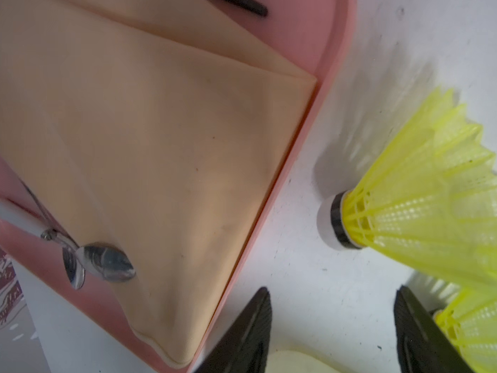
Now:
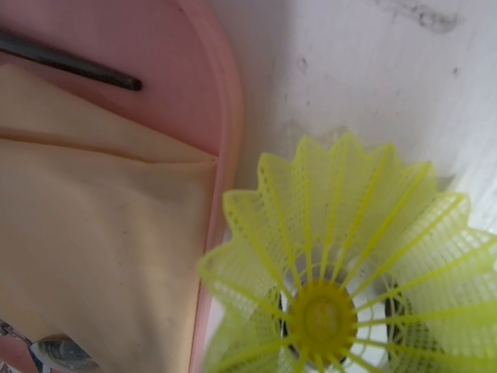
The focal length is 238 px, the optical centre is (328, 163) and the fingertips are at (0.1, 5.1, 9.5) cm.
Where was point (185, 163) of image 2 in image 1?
[292, 79]
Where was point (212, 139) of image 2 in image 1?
[317, 62]
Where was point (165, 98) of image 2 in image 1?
[283, 26]
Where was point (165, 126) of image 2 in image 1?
[279, 47]
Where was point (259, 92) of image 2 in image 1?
[360, 30]
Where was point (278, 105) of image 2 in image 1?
[373, 42]
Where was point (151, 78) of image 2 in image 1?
[276, 9]
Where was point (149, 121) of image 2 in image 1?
[267, 40]
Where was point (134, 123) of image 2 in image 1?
[259, 40]
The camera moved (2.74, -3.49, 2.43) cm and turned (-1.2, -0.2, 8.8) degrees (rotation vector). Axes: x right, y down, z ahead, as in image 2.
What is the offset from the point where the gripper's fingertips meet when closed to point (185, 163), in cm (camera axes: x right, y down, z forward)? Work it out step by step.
Same point in image 1: (292, 79)
Lens distortion: small
Corrected for the turn = (292, 79) rotated by (1.2, 0.2, -8.8) degrees = (280, 80)
Parallax in x = 280 − 185 = 95 px
Pixels from centre = 280 − 328 = -48 px
Depth = (focal length × move right − pixels from centre × move ahead) / parallax = (238 × 2.74 − (-48) × 2.43) / 95 = (652.12 − (-116.64)) / 95 = 768.76 / 95 = 8.1 cm
Right of the camera = (x − centre x) × depth / focal length = (185 − 328) × 8.1 / 238 = -4.9 cm
Down from the camera = (y − centre y) × depth / focal length = (163 − 163) × 8.1 / 238 = 0.0 cm
From the fingertips = (right, down, depth) − fingertips = (-4.9, 0.0, 8.1) − (0.1, 5.1, 9.5) = (-5.0, -5.1, -1.4) cm
Is that point where the fingertips would close? no
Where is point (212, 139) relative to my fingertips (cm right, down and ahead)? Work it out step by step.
Same point in image 1: (317, 62)
Lens distortion: small
Corrected for the turn = (317, 62) rotated by (1.2, 0.2, -8.8) degrees = (302, 59)
Parallax in x = 302 − 212 = 90 px
Pixels from centre = 302 − 328 = -26 px
Depth = (focal length × move right − pixels from centre × move ahead) / parallax = (238 × 2.74 − (-26) × 2.43) / 90 = (652.12 − (-63.18)) / 90 = 715.3 / 90 = 7.9 cm
Right of the camera = (x − centre x) × depth / focal length = (212 − 328) × 7.9 / 238 = -3.9 cm
Down from the camera = (y − centre y) × depth / focal length = (139 − 163) × 7.9 / 238 = -0.8 cm
From the fingertips = (right, down, depth) − fingertips = (-3.9, -0.8, 7.9) − (0.1, 5.1, 9.5) = (-4.0, -5.9, -1.6) cm
Is that point where the fingertips would close? no
